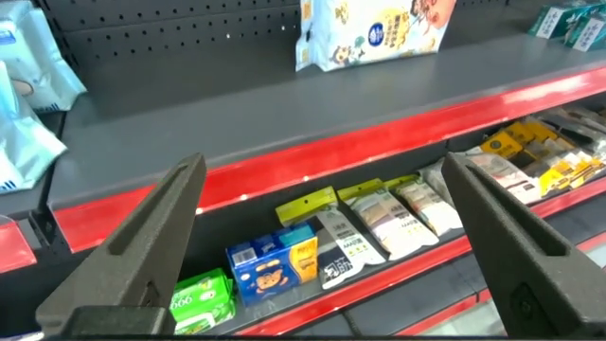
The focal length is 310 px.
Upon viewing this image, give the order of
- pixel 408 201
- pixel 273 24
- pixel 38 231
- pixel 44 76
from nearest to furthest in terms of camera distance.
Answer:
pixel 38 231 < pixel 44 76 < pixel 273 24 < pixel 408 201

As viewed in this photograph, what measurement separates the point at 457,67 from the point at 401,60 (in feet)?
0.276

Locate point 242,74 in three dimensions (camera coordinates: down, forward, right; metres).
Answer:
(-0.149, 0.453, -0.088)

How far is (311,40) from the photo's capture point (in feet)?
1.459

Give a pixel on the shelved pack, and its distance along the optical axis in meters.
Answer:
(374, 33), 0.432 meters

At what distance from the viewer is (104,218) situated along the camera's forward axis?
11.14 inches

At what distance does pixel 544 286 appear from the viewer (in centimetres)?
7.5

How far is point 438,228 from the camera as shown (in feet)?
2.419

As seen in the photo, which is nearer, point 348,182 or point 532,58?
point 532,58

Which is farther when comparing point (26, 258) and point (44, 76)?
point (44, 76)

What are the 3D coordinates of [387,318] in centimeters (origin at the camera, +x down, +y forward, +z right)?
(46.0, 99.3, 27.3)

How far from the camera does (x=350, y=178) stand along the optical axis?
2.739 feet

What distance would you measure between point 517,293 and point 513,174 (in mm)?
906

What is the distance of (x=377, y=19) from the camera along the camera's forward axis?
41.8 centimetres

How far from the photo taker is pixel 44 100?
0.363m

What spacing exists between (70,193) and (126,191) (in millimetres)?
48

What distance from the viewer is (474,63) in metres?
0.475

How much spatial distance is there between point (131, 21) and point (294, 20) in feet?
0.864
